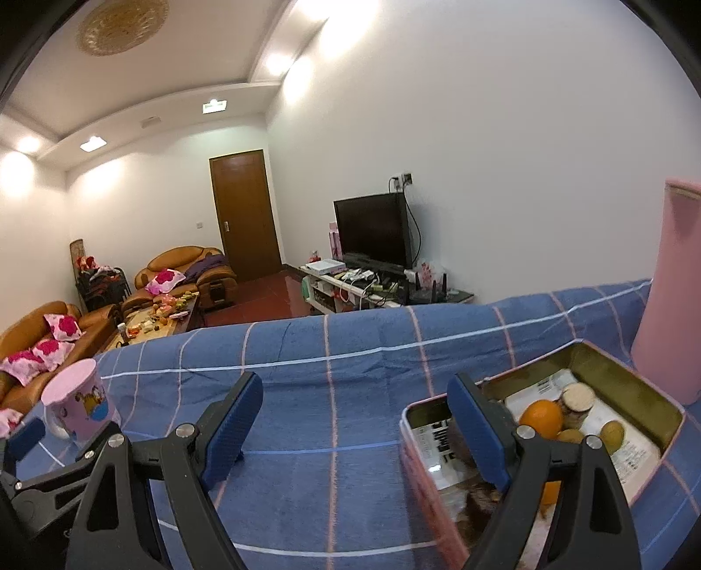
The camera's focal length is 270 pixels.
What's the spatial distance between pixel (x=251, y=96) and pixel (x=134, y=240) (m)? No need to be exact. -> ~2.7 metres
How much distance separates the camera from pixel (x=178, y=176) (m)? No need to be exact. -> ~3.1 metres
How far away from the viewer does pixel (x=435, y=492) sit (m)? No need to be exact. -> ~0.1 metres
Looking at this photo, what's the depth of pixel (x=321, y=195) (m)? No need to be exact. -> ~2.6 metres
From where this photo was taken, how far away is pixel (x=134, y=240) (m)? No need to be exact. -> ~3.0 metres
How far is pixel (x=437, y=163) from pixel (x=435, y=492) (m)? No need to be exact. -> ~1.5 metres
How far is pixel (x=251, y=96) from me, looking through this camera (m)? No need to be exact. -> ~2.8 metres
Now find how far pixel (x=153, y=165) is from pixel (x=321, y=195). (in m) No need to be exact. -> ~2.9 metres
